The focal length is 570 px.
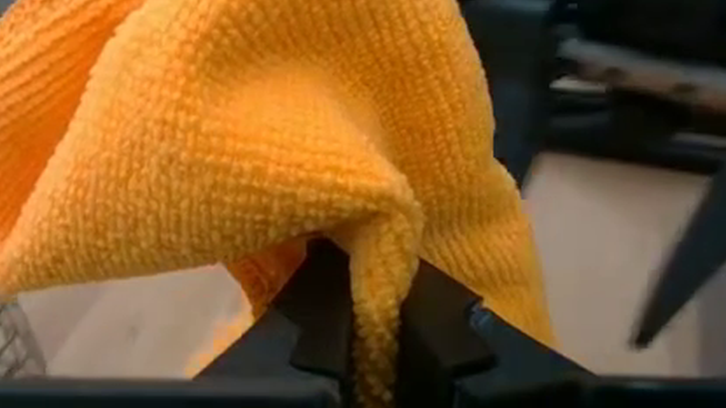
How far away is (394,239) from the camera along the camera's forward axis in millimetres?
83

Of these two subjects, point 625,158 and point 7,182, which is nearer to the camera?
point 7,182

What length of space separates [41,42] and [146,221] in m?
0.037

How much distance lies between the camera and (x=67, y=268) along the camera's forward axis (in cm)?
8.6

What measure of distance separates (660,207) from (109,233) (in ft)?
1.473

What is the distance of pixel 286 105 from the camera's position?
0.084m

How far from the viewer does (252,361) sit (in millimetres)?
62

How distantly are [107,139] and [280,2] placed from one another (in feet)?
0.106

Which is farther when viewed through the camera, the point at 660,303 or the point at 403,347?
the point at 660,303

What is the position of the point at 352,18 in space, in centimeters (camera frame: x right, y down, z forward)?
(-0.2, -2.9, 8.6)

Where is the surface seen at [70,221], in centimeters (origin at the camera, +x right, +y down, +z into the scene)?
(-4.4, 0.3, 8.2)

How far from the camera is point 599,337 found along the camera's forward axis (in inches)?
14.77

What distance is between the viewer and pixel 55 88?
3.52 inches

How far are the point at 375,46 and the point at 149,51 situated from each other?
0.114ft

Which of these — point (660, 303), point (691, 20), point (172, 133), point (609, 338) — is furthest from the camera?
point (609, 338)

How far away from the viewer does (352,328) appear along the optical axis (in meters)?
0.077

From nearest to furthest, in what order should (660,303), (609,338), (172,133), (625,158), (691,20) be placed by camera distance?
(172,133)
(660,303)
(691,20)
(609,338)
(625,158)

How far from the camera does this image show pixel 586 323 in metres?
0.382

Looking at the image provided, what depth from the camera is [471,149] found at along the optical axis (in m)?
0.099

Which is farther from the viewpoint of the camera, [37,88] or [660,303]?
[660,303]

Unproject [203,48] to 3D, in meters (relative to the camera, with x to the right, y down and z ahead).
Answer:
(-0.023, -0.022, 0.078)

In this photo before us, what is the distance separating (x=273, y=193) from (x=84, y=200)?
0.095 ft

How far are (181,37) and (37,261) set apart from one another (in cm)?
4.2
